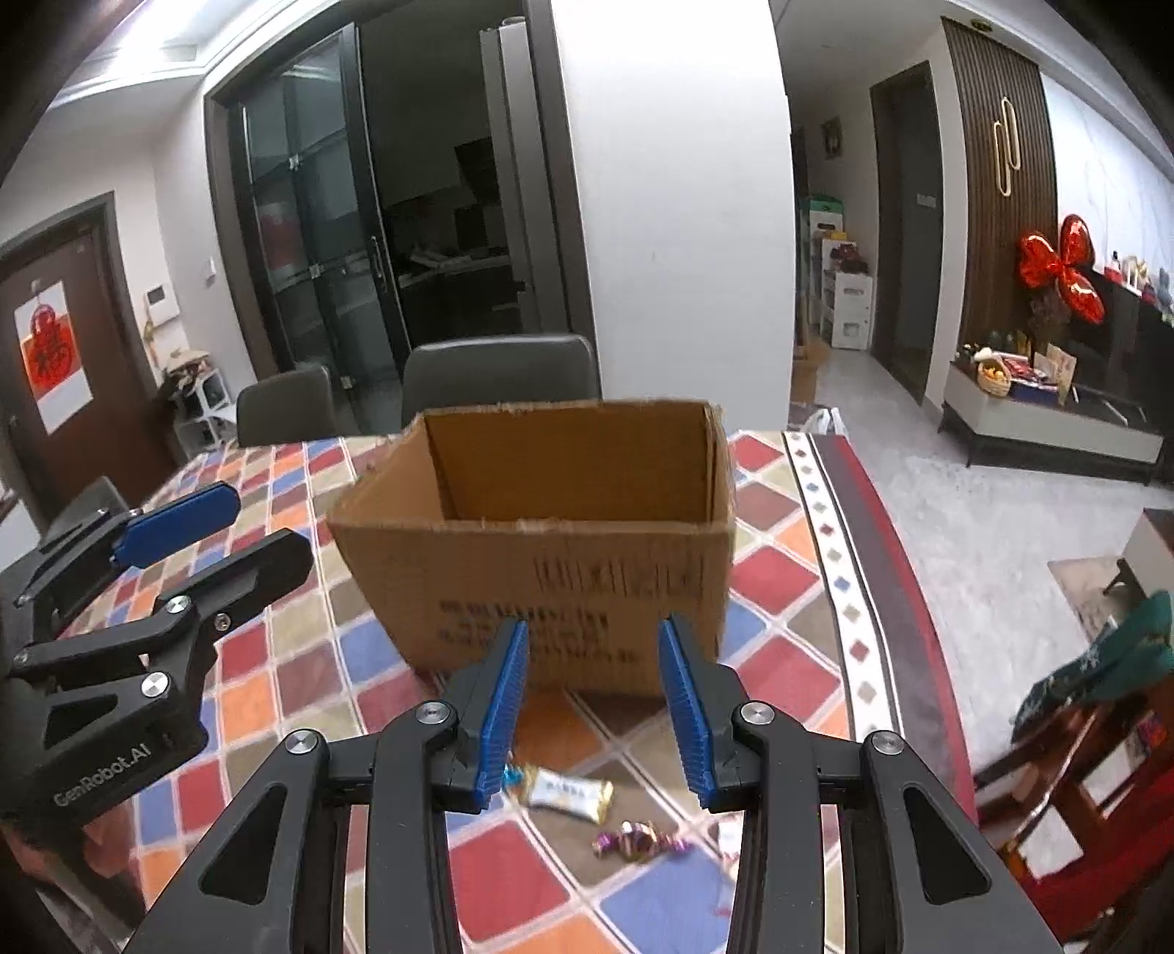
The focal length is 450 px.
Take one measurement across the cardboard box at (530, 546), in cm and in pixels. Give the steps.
Real span ≈ 19.9 cm
Edges: (528, 405), (533, 684)
Span in the image = √((533 - 528)² + (684 - 405)²) = 279 px
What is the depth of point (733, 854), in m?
0.188
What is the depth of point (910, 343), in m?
2.270
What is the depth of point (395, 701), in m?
0.299
